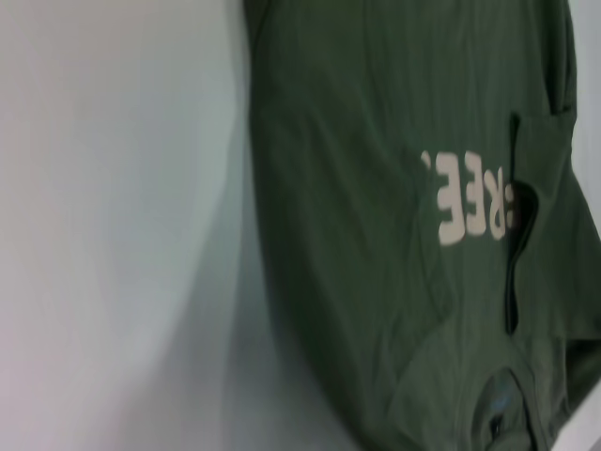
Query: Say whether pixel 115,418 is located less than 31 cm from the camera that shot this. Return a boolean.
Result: true
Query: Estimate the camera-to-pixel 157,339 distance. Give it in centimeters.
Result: 17.6 cm.
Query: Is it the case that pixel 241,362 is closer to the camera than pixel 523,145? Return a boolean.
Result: true
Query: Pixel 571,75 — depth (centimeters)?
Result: It's 51.7 cm away.
